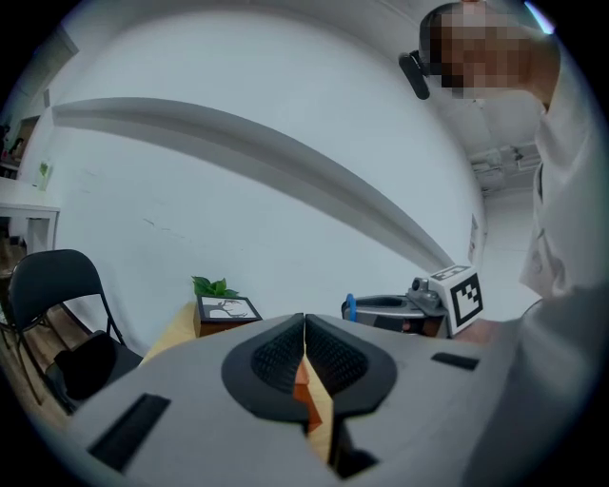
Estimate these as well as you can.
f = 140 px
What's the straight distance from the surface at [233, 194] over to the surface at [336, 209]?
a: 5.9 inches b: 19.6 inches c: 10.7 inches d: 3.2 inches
b
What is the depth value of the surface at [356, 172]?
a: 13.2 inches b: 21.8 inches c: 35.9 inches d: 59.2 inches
b
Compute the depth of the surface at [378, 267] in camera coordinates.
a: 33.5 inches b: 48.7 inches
a
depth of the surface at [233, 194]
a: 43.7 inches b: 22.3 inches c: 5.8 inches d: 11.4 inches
b
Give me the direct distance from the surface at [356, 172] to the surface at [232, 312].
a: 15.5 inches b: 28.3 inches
b
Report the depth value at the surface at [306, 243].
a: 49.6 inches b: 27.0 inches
b
